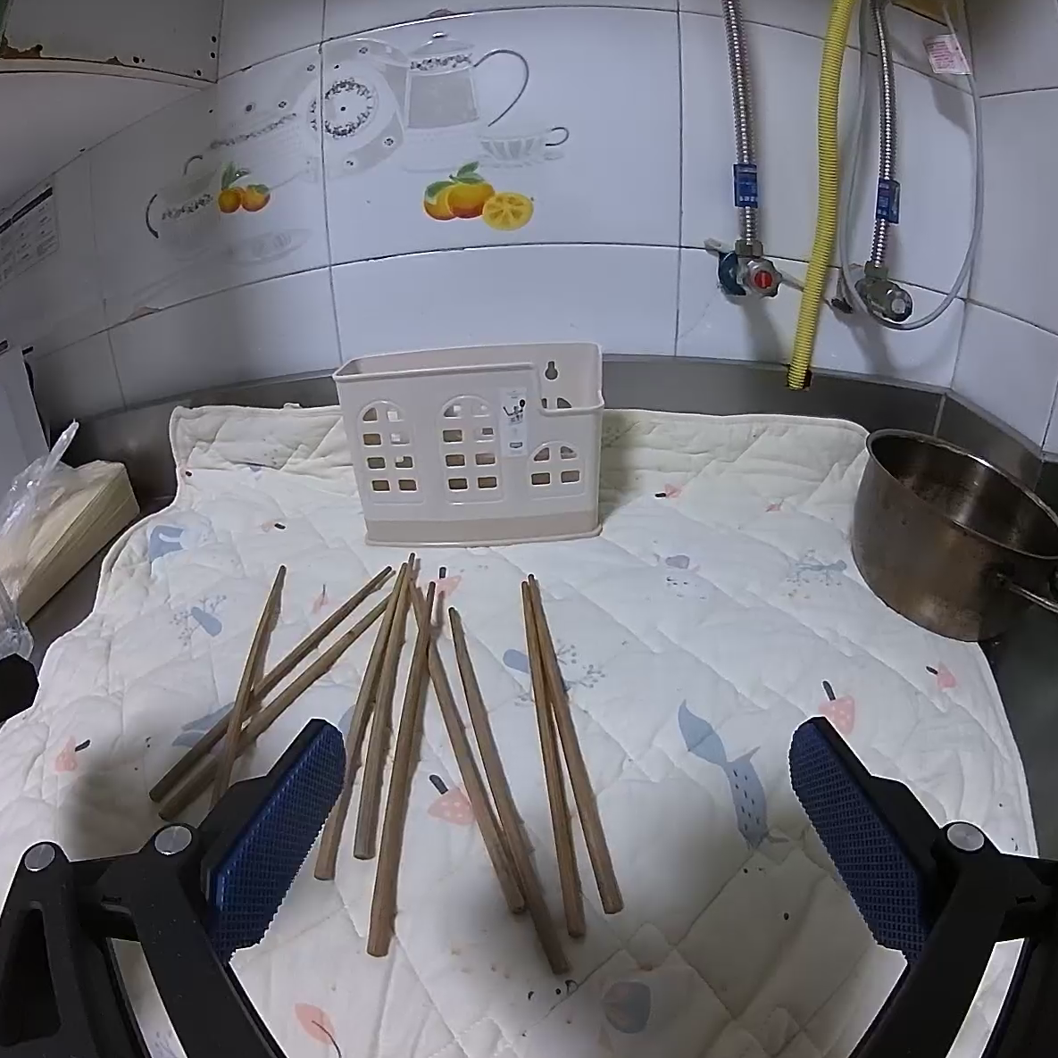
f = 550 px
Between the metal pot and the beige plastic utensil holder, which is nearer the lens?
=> The metal pot.
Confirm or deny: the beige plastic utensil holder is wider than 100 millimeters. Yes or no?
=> Yes.
